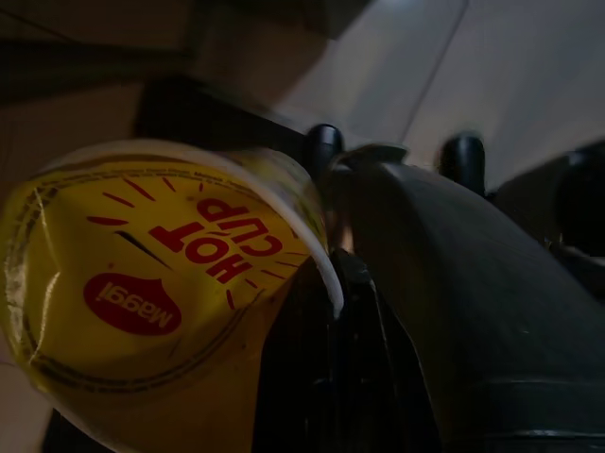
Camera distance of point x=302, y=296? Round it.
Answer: about 8 centimetres
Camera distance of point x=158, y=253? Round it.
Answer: about 11 centimetres
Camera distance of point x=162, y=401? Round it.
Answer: about 11 centimetres
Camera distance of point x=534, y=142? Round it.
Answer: about 63 centimetres
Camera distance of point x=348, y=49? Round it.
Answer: about 57 centimetres
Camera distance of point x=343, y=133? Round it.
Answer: about 61 centimetres
